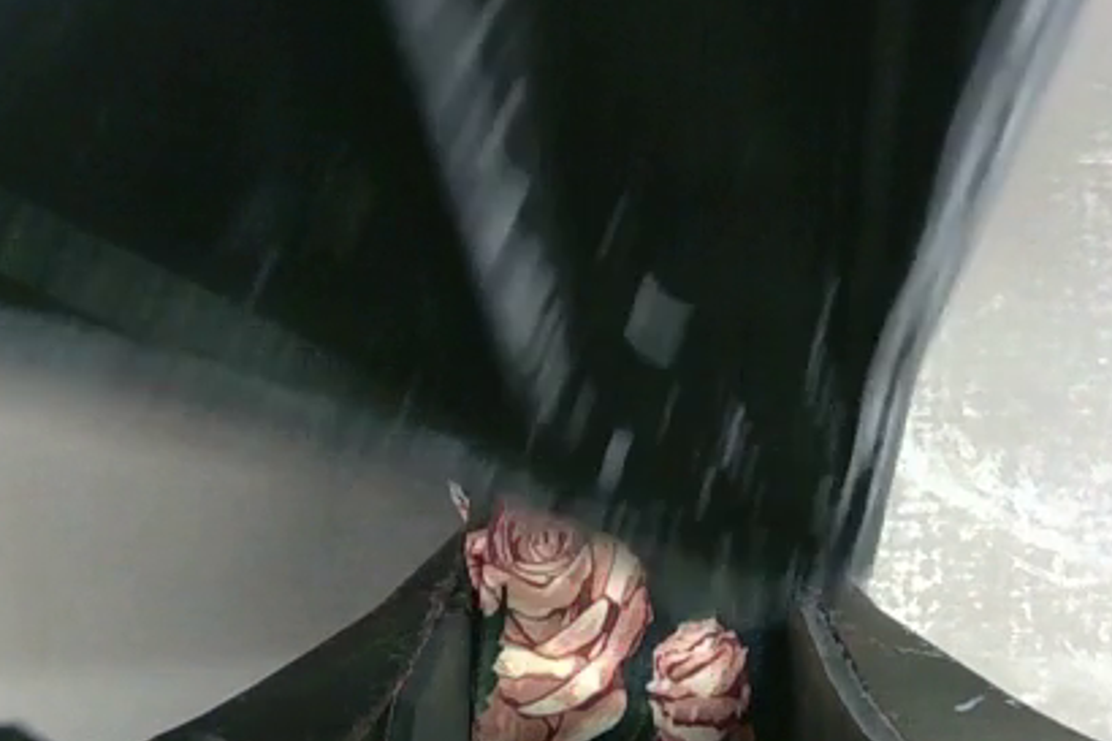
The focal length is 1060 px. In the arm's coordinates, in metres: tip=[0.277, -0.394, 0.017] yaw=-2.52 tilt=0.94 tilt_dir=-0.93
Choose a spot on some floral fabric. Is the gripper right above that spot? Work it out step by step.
Floral fabric: at (622, 717)
Spot straight below the gripper: (633, 550)
Offset right in the image ~ 0.000 m
Offset up in the image ~ -0.016 m
Image right, in the arm's axes = (cos(yaw), sin(yaw)) = (cos(-2.52), sin(-2.52)) = (-0.813, -0.582)
Image up, in the arm's axes = (-sin(yaw), cos(yaw)) = (0.582, -0.813)
Move = offset right * image right + offset up * image up = 0.000 * (-0.813, -0.582) + (-0.016) * (0.582, -0.813) = (-0.009, 0.013) m
New position = tip + move = (0.277, -0.394) + (-0.009, 0.013) = (0.268, -0.381) m
Length of the move = sqrt((-0.009)**2 + 0.013**2) = 0.016 m
Lined up (within 0.02 m)? 0.016 < 0.02, so yes
